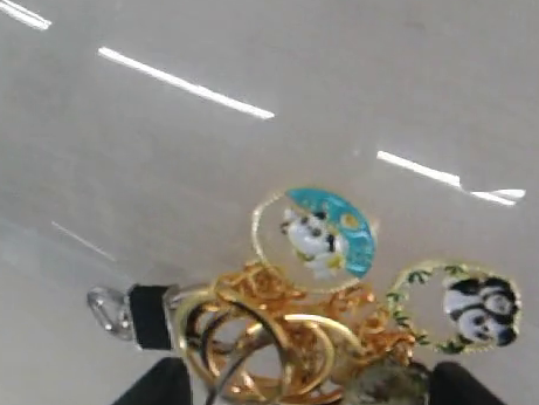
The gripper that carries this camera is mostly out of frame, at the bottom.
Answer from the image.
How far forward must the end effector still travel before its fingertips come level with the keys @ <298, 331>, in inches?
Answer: Approximately 0.3 inches
